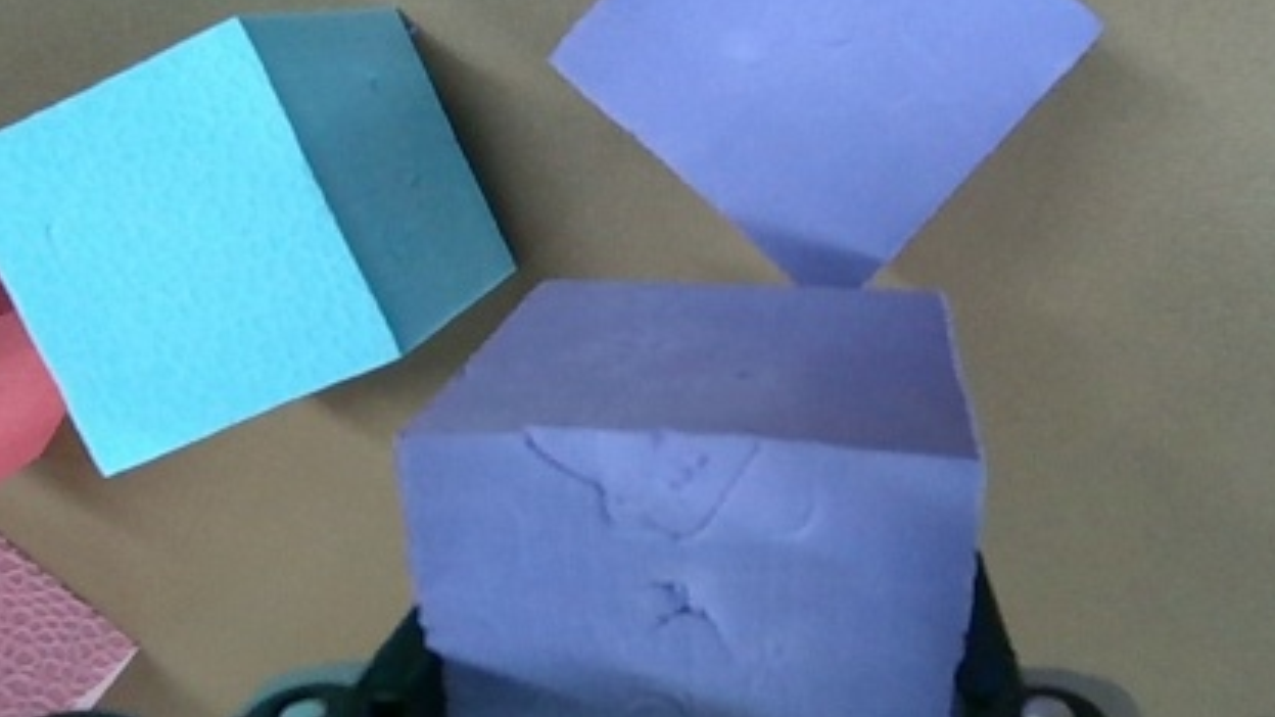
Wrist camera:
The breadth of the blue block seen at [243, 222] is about 81 millimeters.
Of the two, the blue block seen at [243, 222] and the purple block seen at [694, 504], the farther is the blue block.
